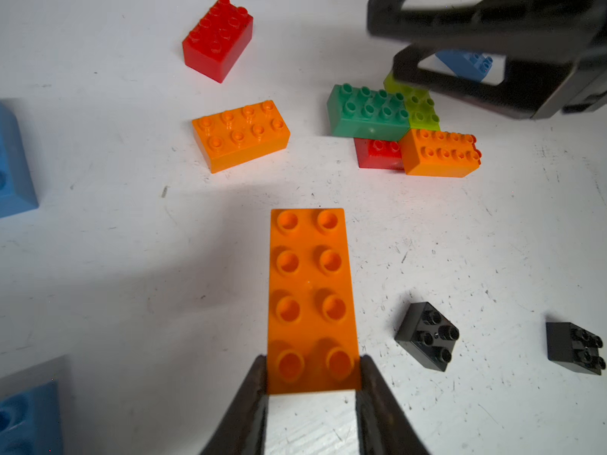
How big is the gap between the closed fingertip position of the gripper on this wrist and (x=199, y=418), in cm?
9.4

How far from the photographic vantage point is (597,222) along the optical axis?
303mm

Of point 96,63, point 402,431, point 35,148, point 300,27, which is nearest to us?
point 402,431

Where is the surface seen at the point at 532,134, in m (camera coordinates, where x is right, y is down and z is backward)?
(0.300, -0.114, -0.322)

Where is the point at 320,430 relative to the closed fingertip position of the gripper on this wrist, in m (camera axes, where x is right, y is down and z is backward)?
(0.008, 0.069, -0.063)

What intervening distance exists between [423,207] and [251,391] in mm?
211

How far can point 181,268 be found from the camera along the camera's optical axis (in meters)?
0.166

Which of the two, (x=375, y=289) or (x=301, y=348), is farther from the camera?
(x=375, y=289)

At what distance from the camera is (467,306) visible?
0.215 metres

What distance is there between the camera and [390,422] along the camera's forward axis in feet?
0.212

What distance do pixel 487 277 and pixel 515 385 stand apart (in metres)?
0.082

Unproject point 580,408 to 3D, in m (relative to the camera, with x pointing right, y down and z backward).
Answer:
(0.240, 0.147, -0.216)

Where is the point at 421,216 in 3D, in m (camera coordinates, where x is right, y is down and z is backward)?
(0.108, -0.010, -0.230)

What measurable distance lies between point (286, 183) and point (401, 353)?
14.8cm

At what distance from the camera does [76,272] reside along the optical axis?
5.94 inches

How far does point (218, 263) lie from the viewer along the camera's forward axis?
17.2cm

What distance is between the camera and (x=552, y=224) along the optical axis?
27.8 cm

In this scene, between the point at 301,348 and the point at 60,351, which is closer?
the point at 301,348

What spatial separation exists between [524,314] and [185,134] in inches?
12.79

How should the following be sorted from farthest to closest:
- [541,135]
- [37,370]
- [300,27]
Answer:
[541,135], [300,27], [37,370]

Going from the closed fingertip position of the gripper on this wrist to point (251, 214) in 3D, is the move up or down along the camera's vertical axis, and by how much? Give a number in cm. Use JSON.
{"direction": "up", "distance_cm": 5.8}

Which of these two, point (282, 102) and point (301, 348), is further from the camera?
point (282, 102)

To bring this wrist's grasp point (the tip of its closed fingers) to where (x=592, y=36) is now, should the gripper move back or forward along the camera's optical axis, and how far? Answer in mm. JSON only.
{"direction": "back", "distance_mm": 24}

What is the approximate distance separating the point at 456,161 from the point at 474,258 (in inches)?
3.41

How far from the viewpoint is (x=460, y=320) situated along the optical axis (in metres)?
0.209

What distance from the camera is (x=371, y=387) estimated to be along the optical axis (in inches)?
3.04

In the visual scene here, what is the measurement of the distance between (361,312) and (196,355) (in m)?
0.112
